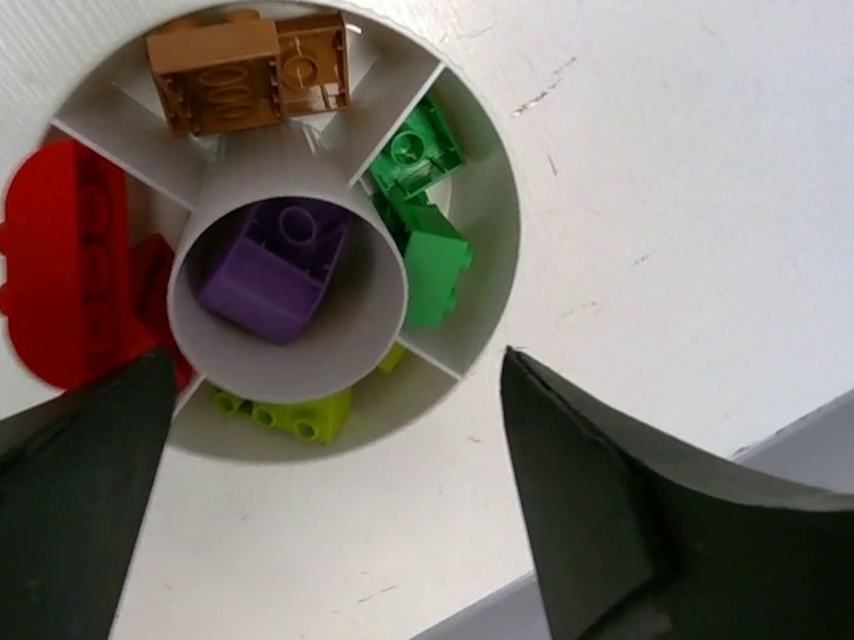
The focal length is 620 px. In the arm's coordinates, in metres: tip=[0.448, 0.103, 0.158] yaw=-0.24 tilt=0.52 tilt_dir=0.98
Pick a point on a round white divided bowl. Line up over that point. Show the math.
Round white divided bowl: at (189, 184)
Spot straight below the gripper: (315, 294)
Error right in the picture ≈ -0.035 m
Error up in the picture ≈ 0.032 m
Picture right, in the arm's axes = (cos(yaw), sin(yaw)) = (cos(-0.24), sin(-0.24)) = (0.971, -0.238)
Picture up, in the arm's axes = (-sin(yaw), cos(yaw)) = (0.238, 0.971)
Move = error right · picture right + error up · picture up = -0.035 · (0.971, -0.238) + 0.032 · (0.238, 0.971) = (-0.026, 0.039) m
New position = tip + move = (0.448, 0.103) + (-0.026, 0.039) = (0.422, 0.142) m
Length of the move = √((-0.026)² + 0.039²) = 0.047 m
Lined up before moving (within 0.02 m)? 0.047 ≥ 0.02, so no
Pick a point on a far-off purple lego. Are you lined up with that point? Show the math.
Far-off purple lego: at (270, 282)
Spot straight below the gripper: (315, 294)
Error right in the picture ≈ -0.014 m
Error up in the picture ≈ 0.006 m
Picture right, in the arm's axes = (cos(yaw), sin(yaw)) = (cos(-0.24), sin(-0.24)) = (0.971, -0.238)
Picture up, in the arm's axes = (-sin(yaw), cos(yaw)) = (0.238, 0.971)
Move = error right · picture right + error up · picture up = -0.014 · (0.971, -0.238) + 0.006 · (0.238, 0.971) = (-0.012, 0.009) m
New position = tip + move = (0.448, 0.103) + (-0.012, 0.009) = (0.436, 0.112) m
Length of the move = √((-0.012)² + 0.009²) = 0.015 m
Lined up (within 0.02 m)? 0.015 < 0.02, so yes
